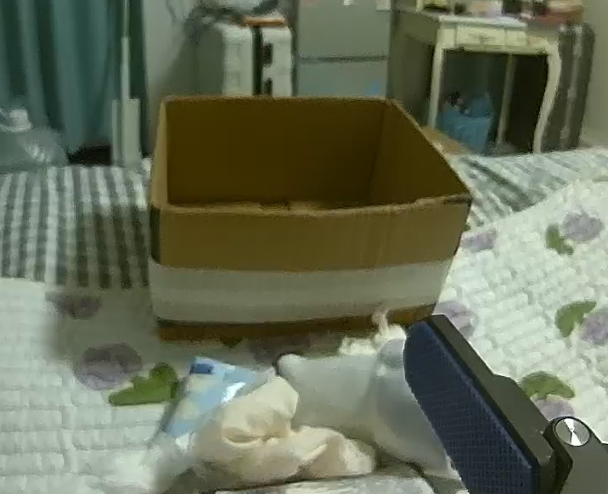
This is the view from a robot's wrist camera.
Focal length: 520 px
How far into the scene is the spot at (317, 272), counting from the camera in inches? Round it. Format: JSON

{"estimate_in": 13}

Depth estimate for the spot at (346, 82), please. I need it in inches. Round it. Format: JSON

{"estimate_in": 74}

What's the range from the camera to the spot at (523, 372) in inches? Round it. Format: JSON

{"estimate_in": 15}

Estimate how far from the lens the spot at (221, 383) is. I need it in inches. Round it. Format: JSON

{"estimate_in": 12}

Can you see whether the spot at (81, 73) or the spot at (144, 421) is farther from the camera? Format: JSON

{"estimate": "spot at (81, 73)"}

